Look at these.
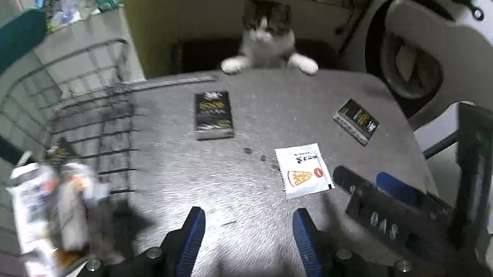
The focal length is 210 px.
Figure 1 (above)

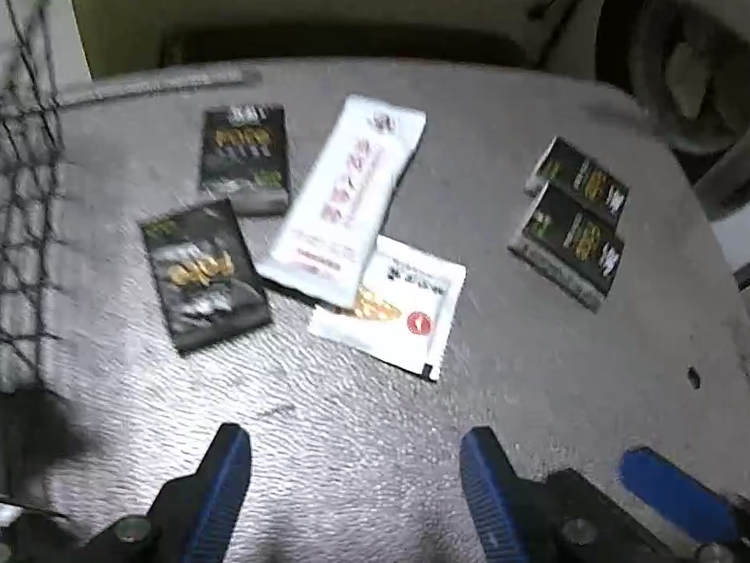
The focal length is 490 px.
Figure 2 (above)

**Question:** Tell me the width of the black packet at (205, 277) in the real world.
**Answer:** It's about 4.6 cm across.

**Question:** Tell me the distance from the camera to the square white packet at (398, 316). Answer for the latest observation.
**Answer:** I'd say 23.3 cm.

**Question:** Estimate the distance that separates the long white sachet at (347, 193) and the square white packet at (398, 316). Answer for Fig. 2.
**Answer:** Approximately 7.1 cm.

